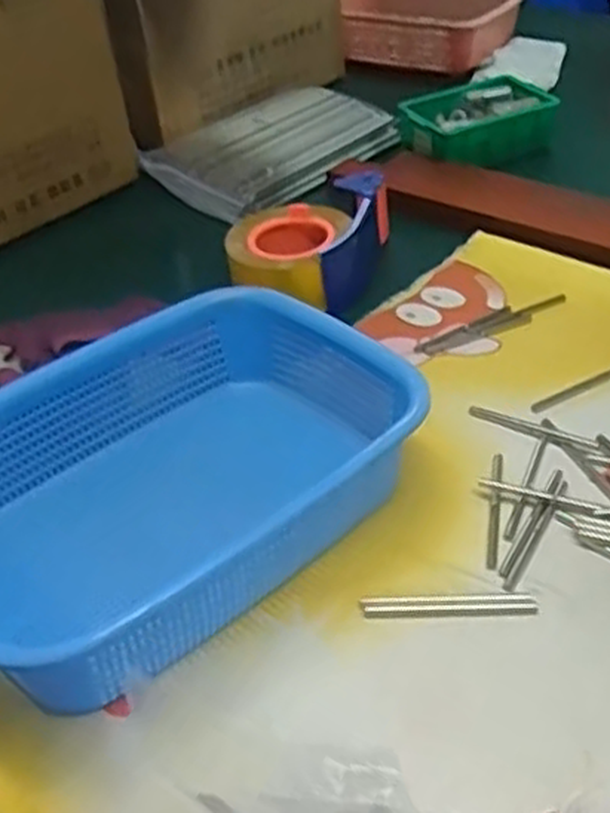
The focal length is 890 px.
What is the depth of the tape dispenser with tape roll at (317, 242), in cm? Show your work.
Edges: (223, 241), (387, 241)
Real size: about 13.8 cm
Size in pixels = 387 - 223 = 164 px
Depth = focal length * real size / size in pixels = 890 * 13.8 / 164 = 74.9 cm
